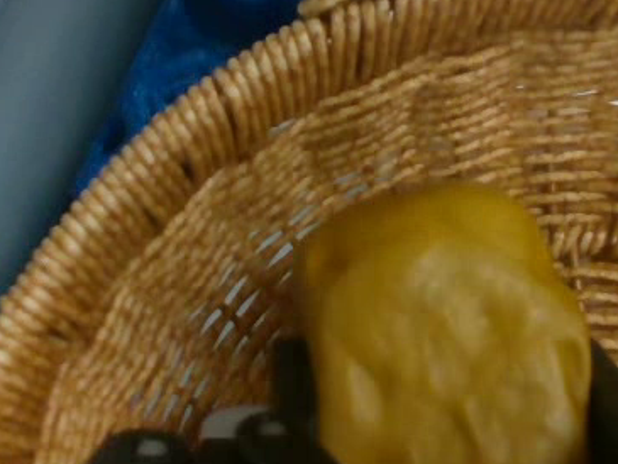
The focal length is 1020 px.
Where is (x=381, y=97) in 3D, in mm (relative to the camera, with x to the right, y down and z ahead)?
(16, -29, 223)

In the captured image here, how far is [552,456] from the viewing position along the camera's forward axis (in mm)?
151

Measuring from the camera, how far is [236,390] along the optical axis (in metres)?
0.242

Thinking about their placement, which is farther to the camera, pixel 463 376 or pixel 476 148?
pixel 476 148

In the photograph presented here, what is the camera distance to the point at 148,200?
208 millimetres

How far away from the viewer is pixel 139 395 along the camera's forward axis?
0.745 feet

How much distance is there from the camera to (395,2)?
20.3 cm

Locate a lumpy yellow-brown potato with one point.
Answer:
[435, 290]

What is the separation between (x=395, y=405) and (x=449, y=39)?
0.092 m

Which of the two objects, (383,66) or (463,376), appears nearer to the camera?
(463,376)

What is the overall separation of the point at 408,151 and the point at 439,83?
18mm

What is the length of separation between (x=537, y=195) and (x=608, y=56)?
0.037m

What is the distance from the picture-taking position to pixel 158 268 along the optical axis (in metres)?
0.222

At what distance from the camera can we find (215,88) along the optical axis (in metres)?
0.205

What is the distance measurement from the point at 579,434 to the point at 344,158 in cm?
9.6

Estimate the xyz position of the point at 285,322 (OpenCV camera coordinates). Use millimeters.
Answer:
(-6, 22, 243)

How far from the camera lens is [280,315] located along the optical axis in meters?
0.242

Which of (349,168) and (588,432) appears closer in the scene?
(588,432)
